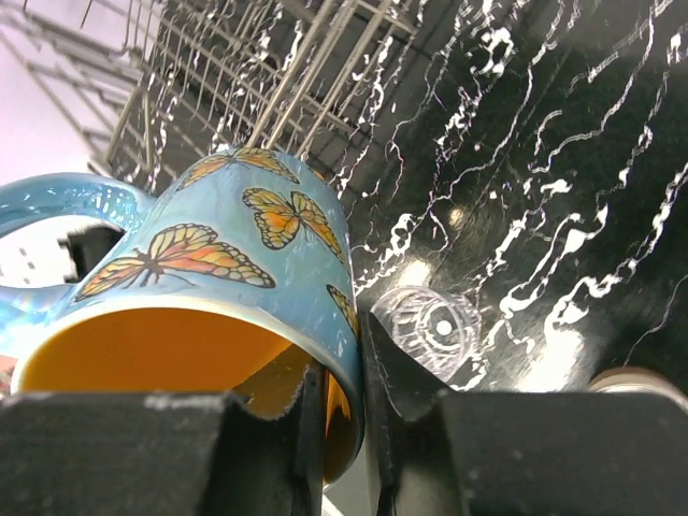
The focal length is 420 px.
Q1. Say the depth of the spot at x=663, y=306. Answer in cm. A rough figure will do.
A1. ~32 centimetres.

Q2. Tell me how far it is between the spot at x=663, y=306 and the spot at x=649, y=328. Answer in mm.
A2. ~19 millimetres.

